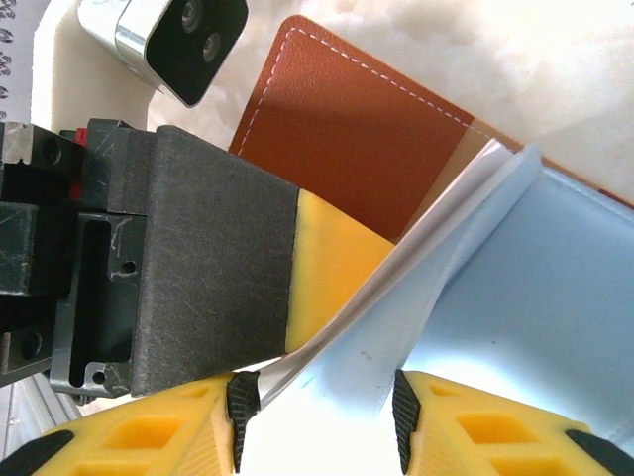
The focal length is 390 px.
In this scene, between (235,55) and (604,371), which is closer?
(604,371)

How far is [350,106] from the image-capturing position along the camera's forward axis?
147 mm

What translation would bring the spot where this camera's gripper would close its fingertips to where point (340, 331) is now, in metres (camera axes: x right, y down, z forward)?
(0.005, -0.014, 0.000)

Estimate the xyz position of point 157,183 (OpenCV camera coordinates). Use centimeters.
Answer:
(-3.4, -1.2, 8.3)

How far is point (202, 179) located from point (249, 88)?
139mm

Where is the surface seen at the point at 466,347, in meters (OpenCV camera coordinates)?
(0.048, 0.034, 0.126)

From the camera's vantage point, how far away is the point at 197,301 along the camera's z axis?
83 mm

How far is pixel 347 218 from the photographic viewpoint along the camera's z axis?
0.091 metres

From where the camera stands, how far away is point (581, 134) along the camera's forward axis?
0.355ft

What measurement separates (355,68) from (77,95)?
0.094 meters

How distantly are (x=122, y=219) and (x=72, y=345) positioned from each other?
32mm

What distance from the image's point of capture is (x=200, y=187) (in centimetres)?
8.4

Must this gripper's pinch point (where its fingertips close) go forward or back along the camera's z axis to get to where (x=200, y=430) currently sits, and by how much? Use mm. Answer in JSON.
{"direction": "back", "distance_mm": 28}

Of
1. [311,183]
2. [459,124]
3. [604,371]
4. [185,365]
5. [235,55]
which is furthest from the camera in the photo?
[235,55]

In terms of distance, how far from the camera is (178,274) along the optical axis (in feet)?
0.273

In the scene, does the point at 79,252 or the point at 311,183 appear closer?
the point at 79,252

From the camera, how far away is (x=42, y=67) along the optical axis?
0.110 metres

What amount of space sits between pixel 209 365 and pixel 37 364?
45 millimetres

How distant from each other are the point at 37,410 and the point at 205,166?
49.9 cm

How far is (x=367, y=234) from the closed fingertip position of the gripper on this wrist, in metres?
0.039

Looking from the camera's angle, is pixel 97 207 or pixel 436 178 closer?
pixel 97 207

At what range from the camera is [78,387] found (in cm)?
9.1

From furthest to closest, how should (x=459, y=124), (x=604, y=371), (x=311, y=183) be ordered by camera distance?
(x=311, y=183), (x=459, y=124), (x=604, y=371)

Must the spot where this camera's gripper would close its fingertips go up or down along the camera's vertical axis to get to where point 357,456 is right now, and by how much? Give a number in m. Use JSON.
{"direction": "down", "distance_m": 0.048}

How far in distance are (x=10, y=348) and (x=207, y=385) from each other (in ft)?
0.149

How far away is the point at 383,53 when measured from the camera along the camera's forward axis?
151 millimetres

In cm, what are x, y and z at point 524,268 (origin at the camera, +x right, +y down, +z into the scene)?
(6.2, 0.8, 11.5)
